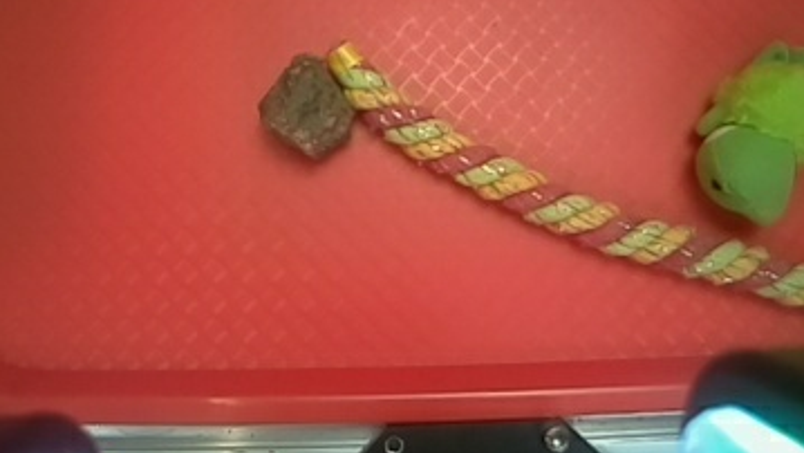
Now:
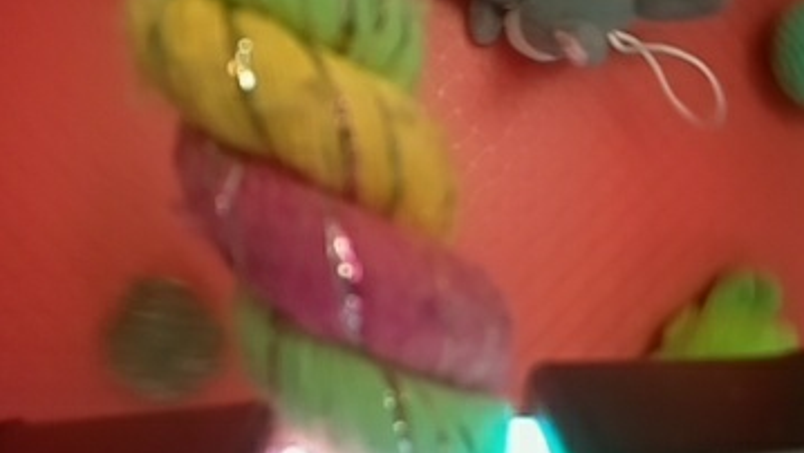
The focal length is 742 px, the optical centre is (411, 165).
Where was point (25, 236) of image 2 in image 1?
[203, 67]
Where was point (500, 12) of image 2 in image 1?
out of view
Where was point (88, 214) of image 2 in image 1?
[248, 46]
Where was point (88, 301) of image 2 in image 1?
[252, 111]
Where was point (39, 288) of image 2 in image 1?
[215, 105]
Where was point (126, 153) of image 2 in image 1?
out of view
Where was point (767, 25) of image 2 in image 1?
out of view
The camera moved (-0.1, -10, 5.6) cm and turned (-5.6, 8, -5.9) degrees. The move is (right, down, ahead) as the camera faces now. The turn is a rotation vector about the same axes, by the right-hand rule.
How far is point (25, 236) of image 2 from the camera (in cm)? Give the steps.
In image 1: (203, 67)
Lens distortion: too large to triangulate
Depth by eye ≈ 22.2 cm
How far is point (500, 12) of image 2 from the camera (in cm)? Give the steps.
In image 1: out of view, so can't triangulate
Depth by eye ≈ 23.0 cm
